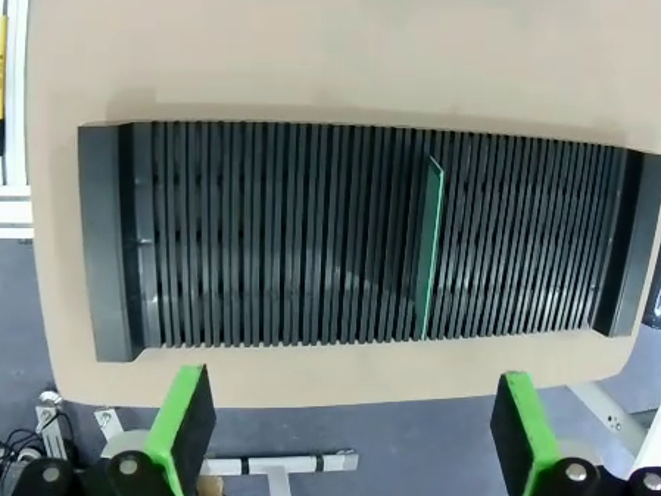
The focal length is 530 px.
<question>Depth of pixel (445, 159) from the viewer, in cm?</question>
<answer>39.6 centimetres</answer>
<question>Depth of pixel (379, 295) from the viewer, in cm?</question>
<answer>42.5 centimetres</answer>
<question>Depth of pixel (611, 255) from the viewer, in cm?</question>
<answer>44.5 centimetres</answer>
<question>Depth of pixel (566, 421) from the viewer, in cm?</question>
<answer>179.4 centimetres</answer>
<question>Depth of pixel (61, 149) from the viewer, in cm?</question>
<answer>36.6 centimetres</answer>
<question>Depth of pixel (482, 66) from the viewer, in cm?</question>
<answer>40.0 centimetres</answer>
